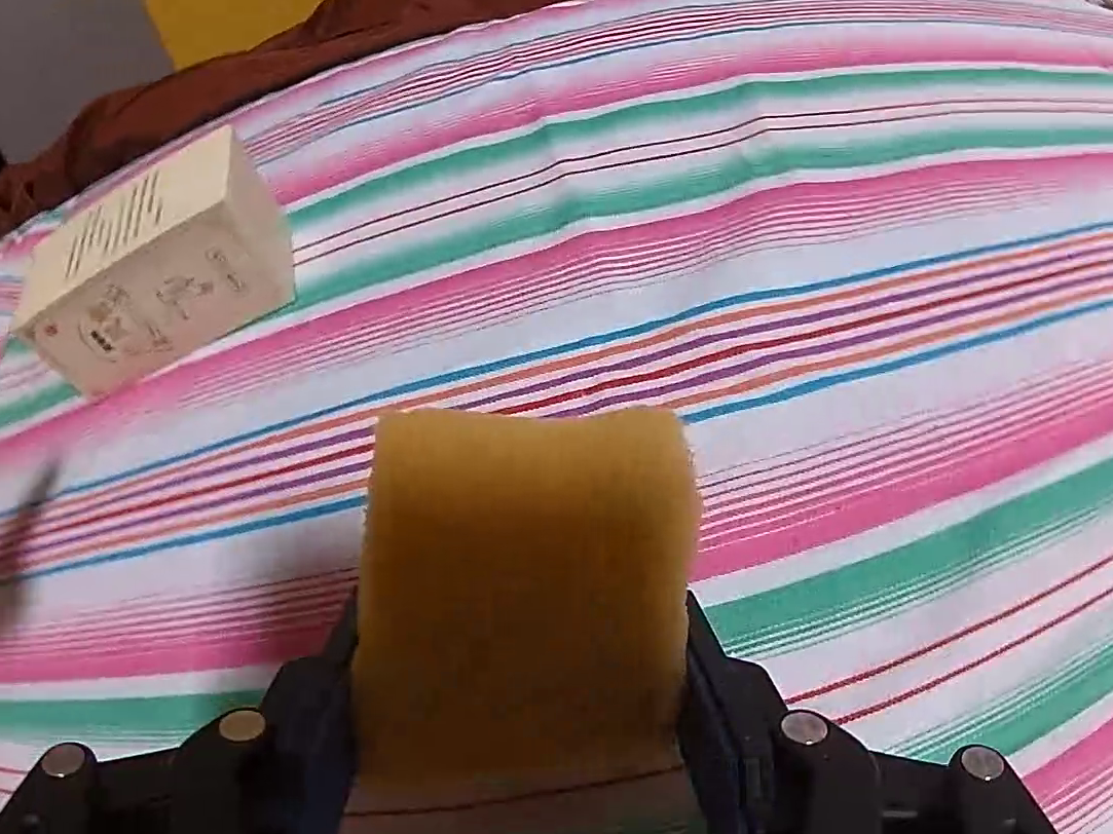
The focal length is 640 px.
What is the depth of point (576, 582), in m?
0.097
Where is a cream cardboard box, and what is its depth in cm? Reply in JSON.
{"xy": [177, 258], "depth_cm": 17.0}
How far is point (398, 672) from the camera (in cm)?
9.2
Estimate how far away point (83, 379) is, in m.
0.192
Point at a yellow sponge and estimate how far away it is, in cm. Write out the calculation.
Position in the image: (525, 551)
Endpoints: (359, 600), (685, 597)
Size in pixels = sqrt((685 - 359)**2 + (600 - 597)**2) = 326 px
Actual size ~ 5.2 cm
Distance = focal length * actual size / size in pixels = 640 * 5.2 / 326 = 10.2 cm
